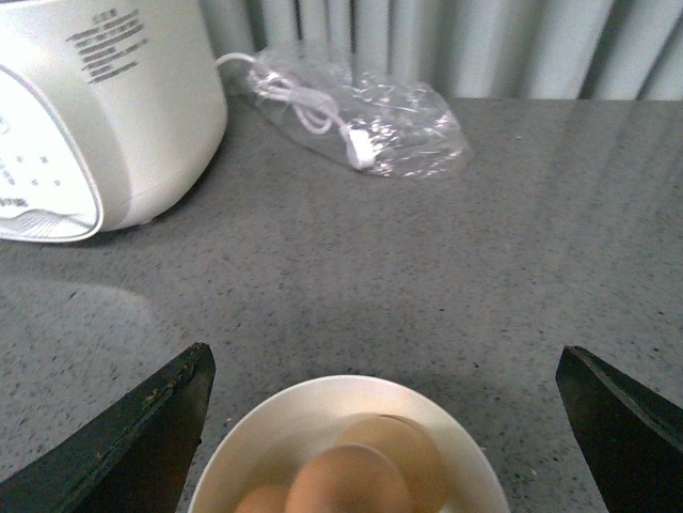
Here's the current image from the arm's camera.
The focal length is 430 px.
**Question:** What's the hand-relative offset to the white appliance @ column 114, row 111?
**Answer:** left: 14.9 cm; up: 2.0 cm; forward: 19.6 cm

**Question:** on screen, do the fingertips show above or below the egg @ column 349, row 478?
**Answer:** above

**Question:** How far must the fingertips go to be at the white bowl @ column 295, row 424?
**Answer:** 10.8 cm

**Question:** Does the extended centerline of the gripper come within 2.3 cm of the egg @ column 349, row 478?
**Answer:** no

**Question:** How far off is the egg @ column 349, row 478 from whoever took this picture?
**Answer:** 13.0 cm

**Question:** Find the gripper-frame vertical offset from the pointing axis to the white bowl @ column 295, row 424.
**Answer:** down: 8.9 cm

